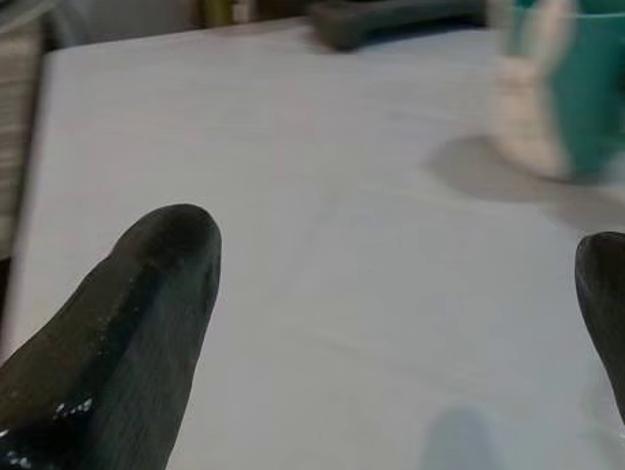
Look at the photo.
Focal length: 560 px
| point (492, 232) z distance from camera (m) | 0.257 |
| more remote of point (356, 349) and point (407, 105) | point (407, 105) |
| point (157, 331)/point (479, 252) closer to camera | point (157, 331) |
